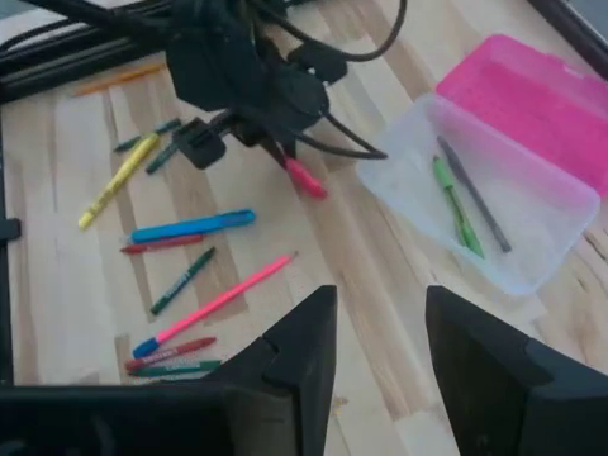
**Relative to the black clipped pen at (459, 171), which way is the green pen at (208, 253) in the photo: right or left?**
left

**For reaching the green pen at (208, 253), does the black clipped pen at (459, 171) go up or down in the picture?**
down

